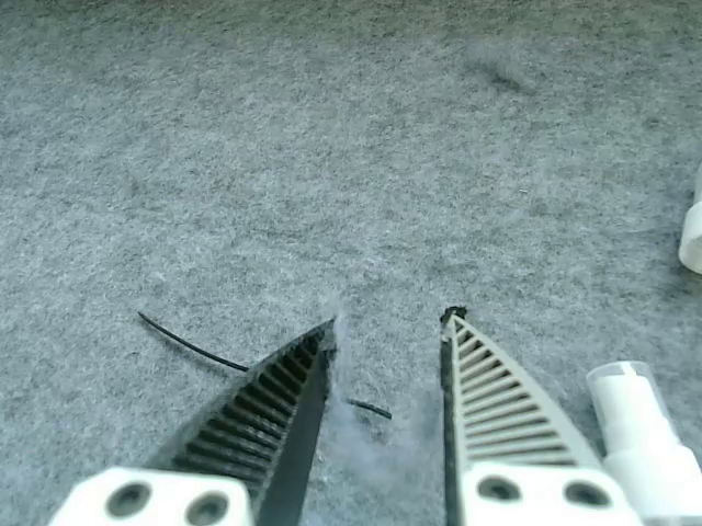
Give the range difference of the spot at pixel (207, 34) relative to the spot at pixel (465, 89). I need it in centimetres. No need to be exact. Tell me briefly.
7 centimeters farther.

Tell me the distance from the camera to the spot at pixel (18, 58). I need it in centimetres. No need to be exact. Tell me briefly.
It's 33 centimeters away.

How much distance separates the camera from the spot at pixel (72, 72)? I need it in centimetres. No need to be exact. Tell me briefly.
The camera is 30 centimeters from the spot at pixel (72, 72).

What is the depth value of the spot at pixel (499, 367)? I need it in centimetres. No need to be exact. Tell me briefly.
Around 11 centimeters.

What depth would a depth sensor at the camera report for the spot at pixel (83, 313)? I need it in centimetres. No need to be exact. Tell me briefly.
Looks like 21 centimeters.

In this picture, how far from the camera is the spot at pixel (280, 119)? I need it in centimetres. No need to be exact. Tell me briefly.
The camera is 25 centimeters from the spot at pixel (280, 119).

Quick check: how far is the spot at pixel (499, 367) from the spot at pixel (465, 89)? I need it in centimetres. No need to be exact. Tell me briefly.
My estimate is 17 centimeters.

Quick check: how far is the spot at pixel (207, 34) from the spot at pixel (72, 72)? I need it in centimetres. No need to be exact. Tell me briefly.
Around 9 centimeters.

